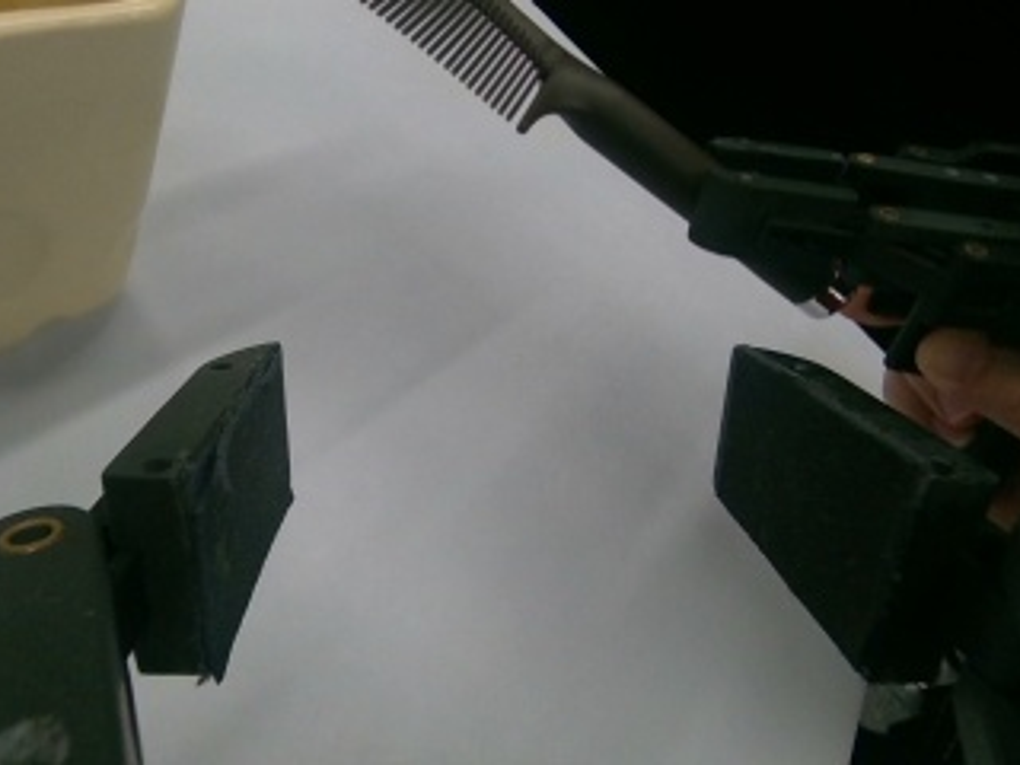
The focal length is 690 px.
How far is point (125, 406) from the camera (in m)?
0.207
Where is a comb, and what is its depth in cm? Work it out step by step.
Position in the image: (530, 78)
Opposite edges: (516, 120), (568, 52)
Apparent size = √((568 - 516)² + (120 - 52)²) = 86 px
Actual size ≈ 2.4 cm
Distance = focal length · actual size / apparent size = 690 · 2.4 / 86 = 19.3 cm
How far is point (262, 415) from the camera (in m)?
0.092
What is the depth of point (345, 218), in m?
0.287
